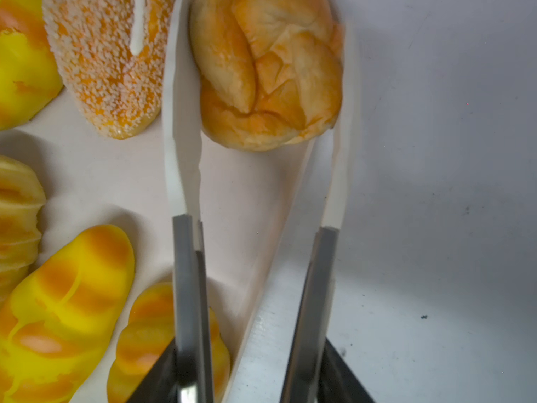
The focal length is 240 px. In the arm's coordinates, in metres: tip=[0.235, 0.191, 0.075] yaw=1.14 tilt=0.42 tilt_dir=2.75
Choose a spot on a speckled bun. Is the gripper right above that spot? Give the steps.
Speckled bun: at (110, 66)
Spot straight below the gripper: (248, 285)
Error right in the image ~ -0.068 m
Error up in the image ~ 0.114 m
Image right, in the arm's axes = (cos(yaw), sin(yaw)) = (cos(1.14), sin(1.14)) = (0.418, 0.909)
Image up, in the arm's axes = (-sin(yaw), cos(yaw)) = (-0.909, 0.418)
Move = error right * image right + error up * image up = -0.068 * (0.418, 0.909) + 0.114 * (-0.909, 0.418) = (-0.132, -0.014) m
Target = tip + move = (0.235, 0.191) + (-0.132, -0.014) = (0.103, 0.177) m
Length of the move = sqrt((-0.132)**2 + (-0.014)**2) = 0.133 m
Lined up (within 0.02 m)? 0.133 >= 0.02, so no
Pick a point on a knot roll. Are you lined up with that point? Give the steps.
Knot roll: at (268, 73)
Spot straight below the gripper: (248, 285)
Error right in the image ~ 0.008 m
Error up in the image ~ 0.106 m
Image right, in the arm's axes = (cos(yaw), sin(yaw)) = (cos(1.14), sin(1.14)) = (0.418, 0.909)
Image up, in the arm's axes = (-sin(yaw), cos(yaw)) = (-0.909, 0.418)
Move = error right * image right + error up * image up = 0.008 * (0.418, 0.909) + 0.106 * (-0.909, 0.418) = (-0.093, 0.052) m
Target = tip + move = (0.235, 0.191) + (-0.093, 0.052) = (0.142, 0.243) m
Length of the move = sqrt((-0.093)**2 + 0.052**2) = 0.107 m
Lined up (within 0.02 m)? 0.107 >= 0.02, so no
